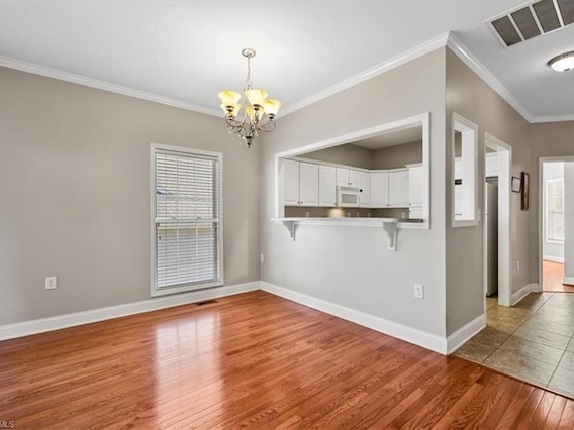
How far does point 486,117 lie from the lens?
130 inches

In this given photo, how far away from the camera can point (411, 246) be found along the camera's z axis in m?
2.89

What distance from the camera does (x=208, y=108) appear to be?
4431mm

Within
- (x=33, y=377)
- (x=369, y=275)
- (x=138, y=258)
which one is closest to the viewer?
(x=33, y=377)

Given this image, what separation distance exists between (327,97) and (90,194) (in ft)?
10.4

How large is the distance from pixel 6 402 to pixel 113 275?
5.71 feet

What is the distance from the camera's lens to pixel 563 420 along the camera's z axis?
177 cm

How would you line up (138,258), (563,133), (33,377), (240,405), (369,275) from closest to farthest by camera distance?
1. (240,405)
2. (33,377)
3. (369,275)
4. (138,258)
5. (563,133)

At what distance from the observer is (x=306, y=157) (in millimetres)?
5313

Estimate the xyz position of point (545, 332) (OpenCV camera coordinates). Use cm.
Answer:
(278, 127, 307)

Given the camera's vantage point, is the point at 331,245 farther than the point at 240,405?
Yes

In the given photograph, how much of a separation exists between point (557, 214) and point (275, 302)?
815 centimetres

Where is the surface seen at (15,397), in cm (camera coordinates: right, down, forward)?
(-192, 129, 213)

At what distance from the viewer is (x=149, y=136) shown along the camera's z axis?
156 inches

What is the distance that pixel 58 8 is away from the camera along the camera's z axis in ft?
7.76

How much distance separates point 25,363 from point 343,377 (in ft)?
8.90

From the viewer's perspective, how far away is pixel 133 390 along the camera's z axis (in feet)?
7.16

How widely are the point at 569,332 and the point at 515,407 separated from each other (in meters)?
1.92

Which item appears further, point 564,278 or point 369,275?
point 564,278

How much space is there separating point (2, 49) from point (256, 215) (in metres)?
3.47

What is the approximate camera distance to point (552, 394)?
79.6 inches

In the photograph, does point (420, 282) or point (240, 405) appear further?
point (420, 282)

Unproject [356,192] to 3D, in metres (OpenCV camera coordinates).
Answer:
(1.44, -0.47, 6.01)
